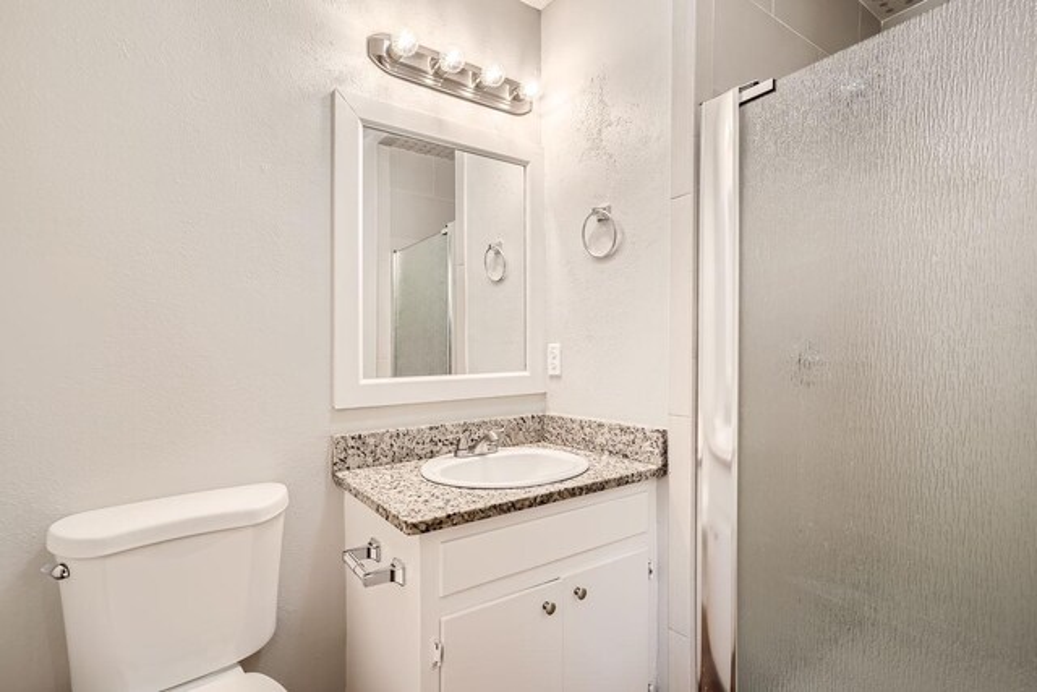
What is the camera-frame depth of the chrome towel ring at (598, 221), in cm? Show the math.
Edge pixels: (600, 205), (600, 260)
Actual size across the view ≈ 17.6 cm
Size in pixels = 260 − 205 = 55 px
Focal length ≈ 510 px
Distance = focal length × actual size ÷ size in pixels = 510 × 17.6 ÷ 55 = 163.2 cm
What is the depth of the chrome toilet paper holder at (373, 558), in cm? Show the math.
Edge pixels: (344, 562), (403, 563)
Actual size across the view ≈ 13.5 cm
Size in pixels = √((403 − 344)² + (563 − 562)²) = 59 px
Distance = focal length × actual size ÷ size in pixels = 510 × 13.5 ÷ 59 = 116.7 cm
